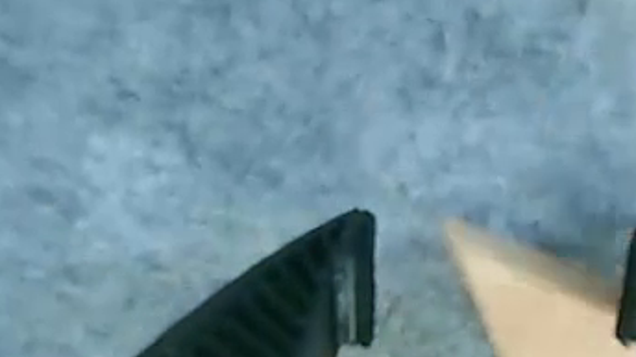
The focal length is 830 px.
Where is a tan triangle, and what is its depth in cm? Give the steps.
Position in the image: (550, 332)
Endpoints: (485, 330), (604, 277)
Size in the image = √((604 − 485)² + (330 − 277)²) = 130 px
Actual size ≈ 2.0 cm
Depth = focal length × actual size / size in the image = 830 × 2.0 / 130 = 12.8 cm
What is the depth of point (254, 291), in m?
0.102
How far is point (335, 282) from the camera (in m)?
0.109
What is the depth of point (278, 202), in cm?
12.5
